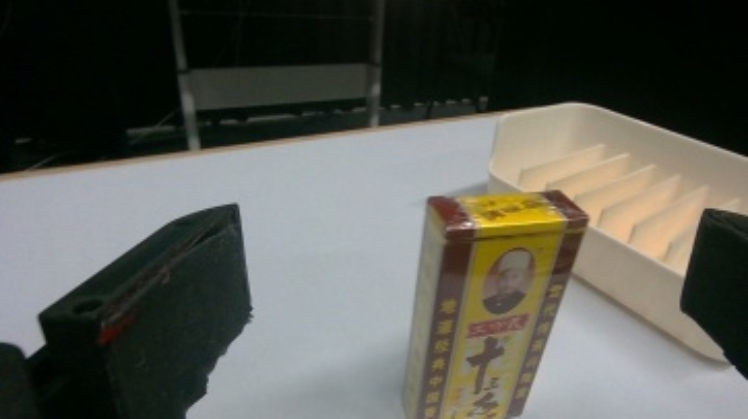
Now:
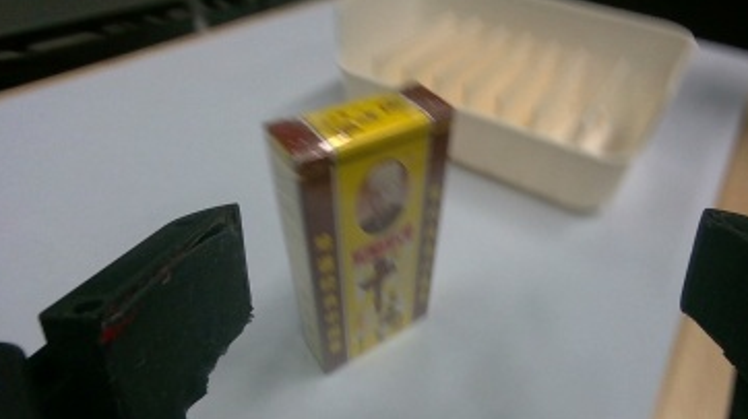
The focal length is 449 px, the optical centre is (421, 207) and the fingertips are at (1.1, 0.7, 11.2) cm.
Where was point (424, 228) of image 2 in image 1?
[538, 323]
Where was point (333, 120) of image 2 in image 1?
[482, 205]
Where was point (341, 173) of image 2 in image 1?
[479, 248]
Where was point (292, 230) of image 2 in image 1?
[424, 288]
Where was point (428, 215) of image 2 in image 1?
[545, 312]
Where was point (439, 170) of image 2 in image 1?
[564, 273]
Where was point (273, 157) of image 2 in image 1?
[427, 224]
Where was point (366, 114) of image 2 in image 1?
[511, 206]
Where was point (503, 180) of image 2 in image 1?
[626, 307]
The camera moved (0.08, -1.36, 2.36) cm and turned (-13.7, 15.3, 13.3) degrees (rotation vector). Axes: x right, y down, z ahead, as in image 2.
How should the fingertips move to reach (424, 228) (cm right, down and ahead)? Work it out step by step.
In image 1: (538, 323)
Lens distortion: small
With the camera's turn undone = (538, 323) rotated by (13.7, -15.3, -13.3) degrees = (424, 197)
Parallax in y = 197 - 228 = -31 px
Pixels from centre = 197 - 207 = -10 px
Depth = (focal length · move down - pixels from centre · move ahead) / parallax = (449 · (-1.36) - (-10) · 2.36) / (-31) = (-610.64 - (-23.6)) / (-31) = -587.04 / (-31) = 18.9 cm
Right of the camera = (x - centre x) · depth / focal length = (424 - 421) · 18.9 / 449 = 0.1 cm
Down from the camera = (y - centre y) · depth / focal length = (228 - 207) · 18.9 / 449 = 0.9 cm
From the fingertips = (right, down, depth) - fingertips = (0.1, 0.9, 18.9) - (1.1, 0.7, 11.2) = (-1.0, 0.2, 7.7) cm
Between the fingers? no
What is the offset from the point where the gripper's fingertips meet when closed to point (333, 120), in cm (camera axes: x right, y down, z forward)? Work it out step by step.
In image 1: (482, 205)
Lens distortion: small
With the camera's turn undone = (482, 205) rotated by (13.7, -15.3, -13.3) degrees = (347, 95)
Parallax in y = 95 - 120 = -25 px
Pixels from centre = 95 - 207 = -112 px
Depth = (focal length · move down - pixels from centre · move ahead) / parallax = (449 · (-1.36) - (-112) · 2.36) / (-25) = (-610.64 - (-264.32)) / (-25) = -346.32 / (-25) = 13.9 cm
Right of the camera = (x - centre x) · depth / focal length = (333 - 421) · 13.9 / 449 = -2.7 cm
Down from the camera = (y - centre y) · depth / focal length = (120 - 207) · 13.9 / 449 = -2.7 cm
From the fingertips = (right, down, depth) - fingertips = (-2.7, -2.7, 13.9) - (1.1, 0.7, 11.2) = (-3.8, -3.4, 2.7) cm
Between the fingers? no
